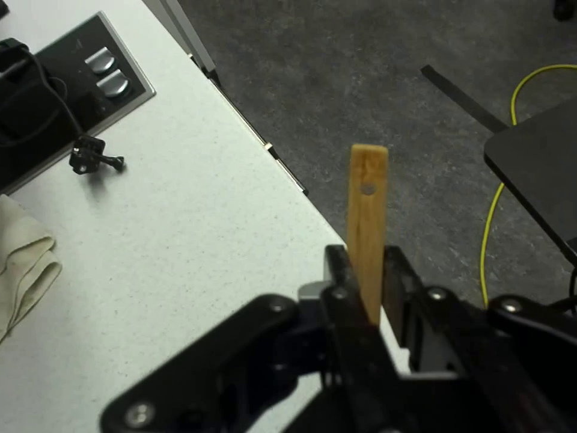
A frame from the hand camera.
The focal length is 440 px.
(1) Checking: how far is point (36, 44) from my camera right now (centimetres)? Tell me briefly.
Solution: It's roughly 82 centimetres from the lens.
(2) What's the z-distance of point (490, 258) from the camera (centimetres)? Tell me briefly.
Solution: Maybe 131 centimetres.
(3) Tell me the distance from the camera to point (436, 193). In centimetres, please. Tell me briefly.
Solution: Maybe 147 centimetres.
(4) How far back from the lens is point (557, 328) (centimetres)? Tell me briefly.
Solution: About 11 centimetres.
(5) the depth at point (248, 55) (centimetres)? Tell me briefly.
Solution: Point (248, 55) sits about 212 centimetres away.
(6) How far back from the lens is point (170, 79) (centimetres)? Tell me briefly.
Solution: Roughly 63 centimetres from the viewpoint.
(7) Between point (490, 258) and point (557, 328), what's the distance (centimetres)? Tell me briefly.
Solution: Just about 131 centimetres.
(8) Is distance camera to point (11, 311) smaller than 100 centimetres? Write 1 for yes and 0 for no.
Solution: 1
